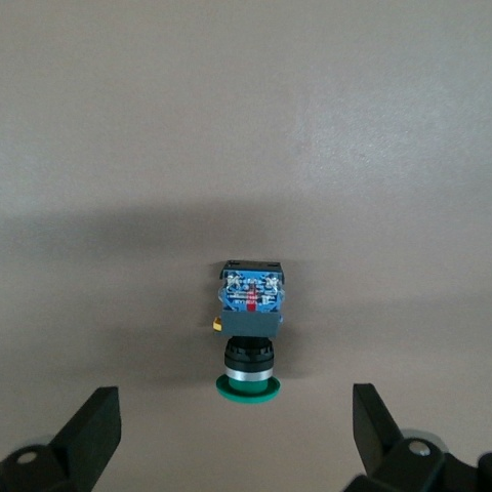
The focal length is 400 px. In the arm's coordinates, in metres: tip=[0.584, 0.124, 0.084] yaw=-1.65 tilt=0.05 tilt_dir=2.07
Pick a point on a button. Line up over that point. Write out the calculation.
Button: at (250, 313)
Spot straight below the gripper: (246, 340)
Offset right in the image ~ 0.003 m
Offset up in the image ~ 0.017 m
Image right, in the arm's axes = (cos(yaw), sin(yaw)) = (cos(-1.65), sin(-1.65)) = (-0.079, -0.997)
Image up, in the arm's axes = (-sin(yaw), cos(yaw)) = (0.997, -0.079)
Move = offset right * image right + offset up * image up = 0.003 * (-0.079, -0.997) + 0.017 * (0.997, -0.079) = (0.017, -0.004) m
New position = tip + move = (0.584, 0.124) + (0.017, -0.004) = (0.601, 0.120) m
Length of the move = sqrt(0.017**2 + (-0.004)**2) = 0.017 m
Lined up before the move (within 0.02 m)? 0.017 < 0.02, so yes
